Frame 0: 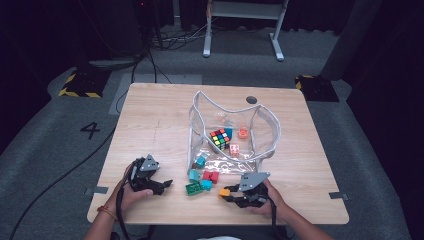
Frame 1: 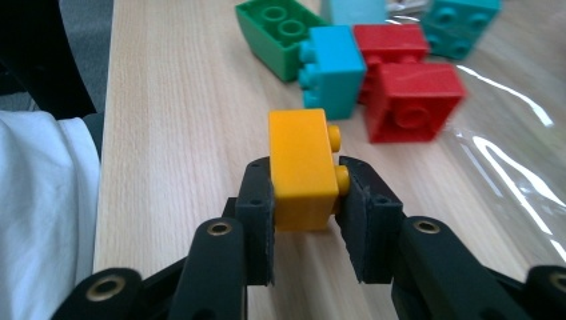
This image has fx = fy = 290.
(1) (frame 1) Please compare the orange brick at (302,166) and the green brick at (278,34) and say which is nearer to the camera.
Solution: The orange brick
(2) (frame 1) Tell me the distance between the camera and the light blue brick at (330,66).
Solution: 12.1 cm
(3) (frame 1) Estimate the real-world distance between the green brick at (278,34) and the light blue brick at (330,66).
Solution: 4.7 cm
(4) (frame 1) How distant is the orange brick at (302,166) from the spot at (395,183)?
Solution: 6.2 cm
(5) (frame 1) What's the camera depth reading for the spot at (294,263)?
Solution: 11.0 cm
